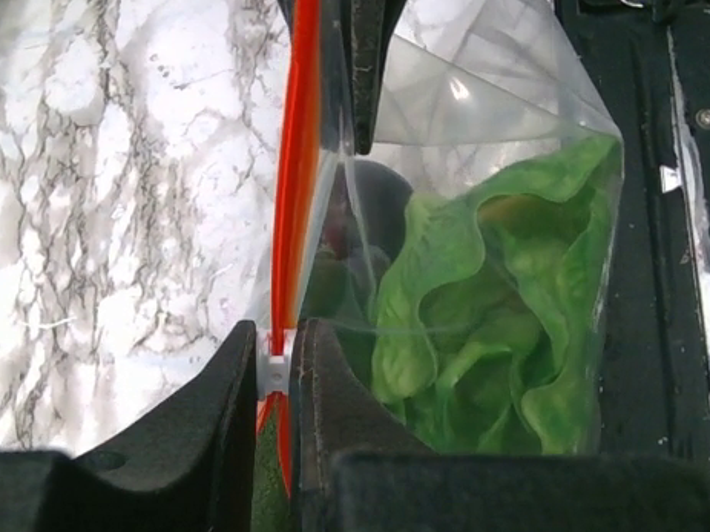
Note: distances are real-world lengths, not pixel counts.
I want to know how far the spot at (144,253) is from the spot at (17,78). About 18.9cm
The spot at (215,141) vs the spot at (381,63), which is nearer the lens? The spot at (381,63)
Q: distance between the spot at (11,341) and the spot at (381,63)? About 35.6cm
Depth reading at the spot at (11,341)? About 40.0cm
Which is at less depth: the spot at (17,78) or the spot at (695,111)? The spot at (695,111)
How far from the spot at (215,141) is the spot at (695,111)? About 29.0cm
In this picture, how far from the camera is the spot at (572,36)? About 42.2cm
